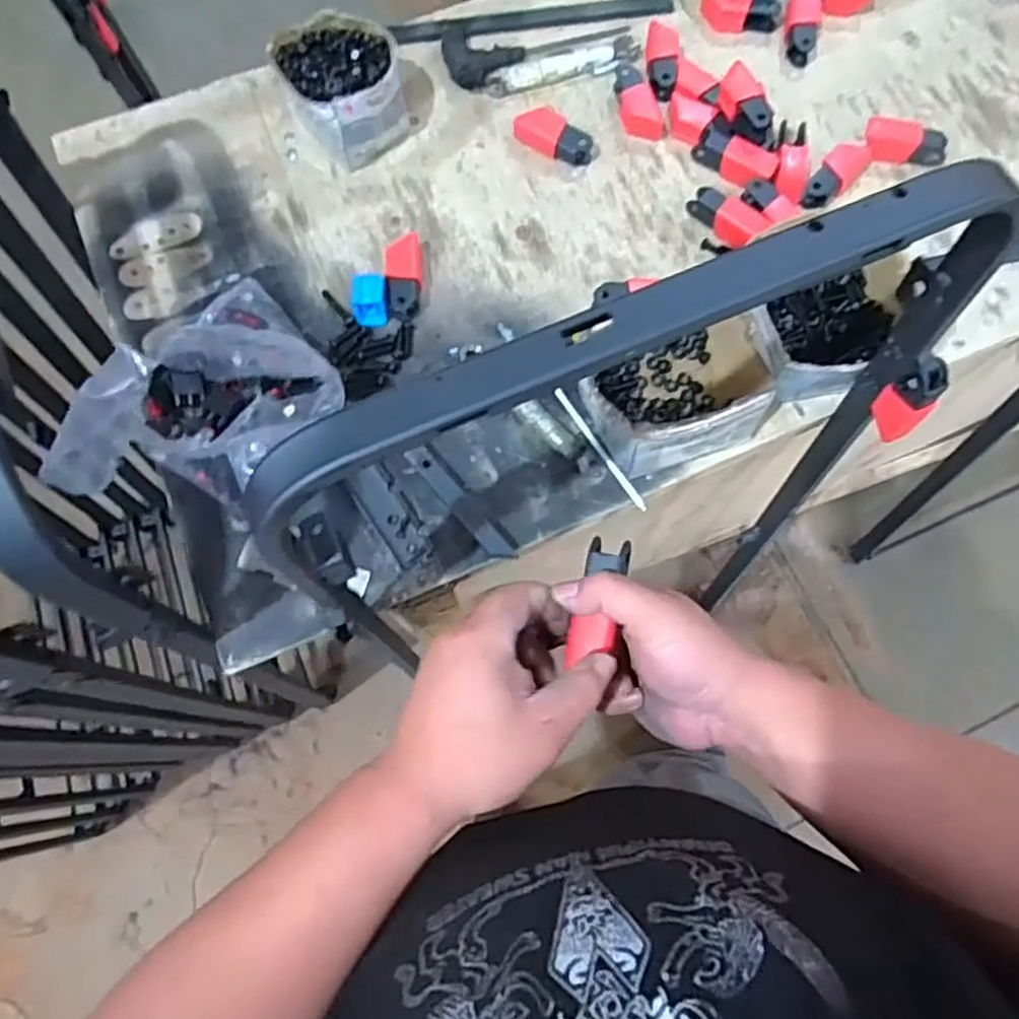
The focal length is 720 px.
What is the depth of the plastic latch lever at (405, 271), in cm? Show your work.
Edges: (402, 235), (405, 321)
True size ≈ 8.3 cm
Size in the image = √((405 - 402)² + (321 - 235)²) = 86 px
Depth = focal length × true size / size in the image = 720 × 8.3 / 86 = 69.5 cm
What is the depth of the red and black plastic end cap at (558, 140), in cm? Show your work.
Edges: (515, 117), (593, 158)
True size ≈ 9.2 cm
Size in the image = √((593 - 515)² + (158 - 117)²) = 88 px
Depth = focal length × true size / size in the image = 720 × 9.2 / 88 = 75.3 cm
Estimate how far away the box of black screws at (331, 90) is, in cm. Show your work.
Edges: (312, 17), (385, 152)
True size ≈ 15.5 cm
Size in the image = √((385 - 312)² + (152 - 17)²) = 153 px
Depth = focal length × true size / size in the image = 720 × 15.5 / 153 = 72.9 cm
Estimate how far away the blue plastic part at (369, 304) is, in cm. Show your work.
Edges: (366, 273), (371, 328)
True size ≈ 5.3 cm
Size in the image = √((371 - 366)² + (328 - 273)²) = 55 px
Depth = focal length × true size / size in the image = 720 × 5.3 / 55 = 69.4 cm
